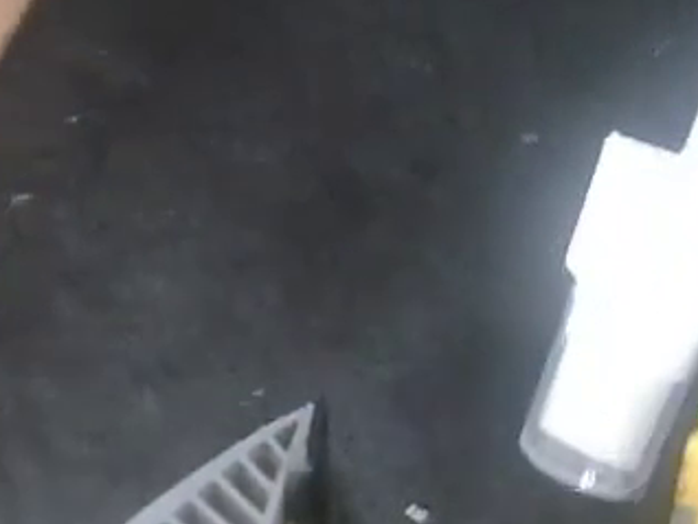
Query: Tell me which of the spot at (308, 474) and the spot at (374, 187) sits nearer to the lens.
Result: The spot at (308, 474).
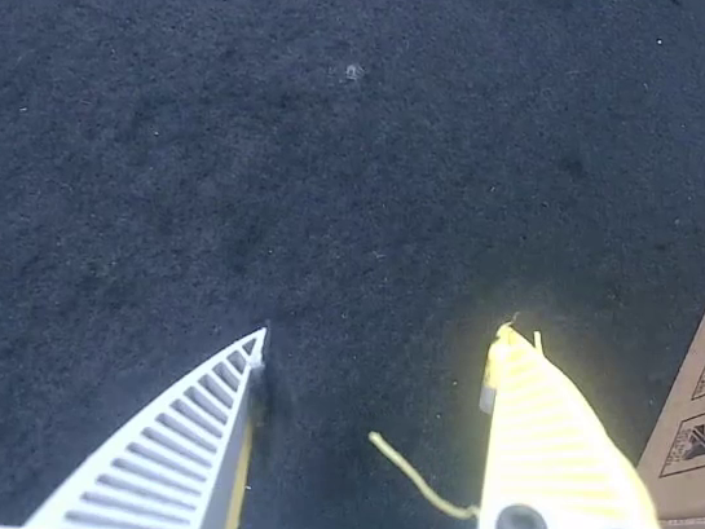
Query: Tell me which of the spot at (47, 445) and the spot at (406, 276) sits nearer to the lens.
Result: The spot at (47, 445).
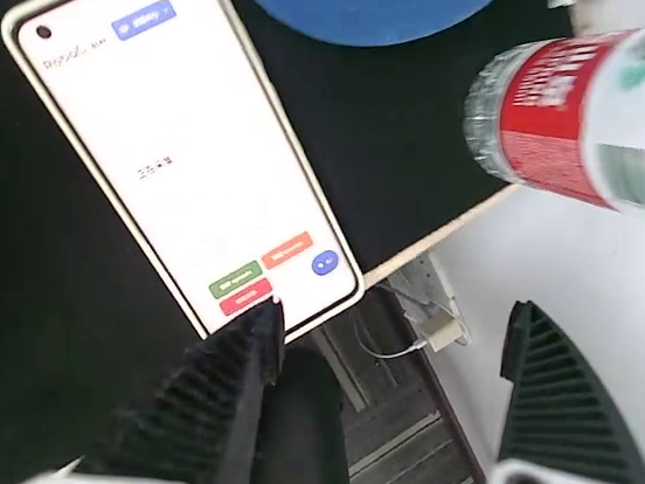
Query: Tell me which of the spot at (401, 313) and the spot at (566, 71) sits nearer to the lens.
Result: The spot at (566, 71).
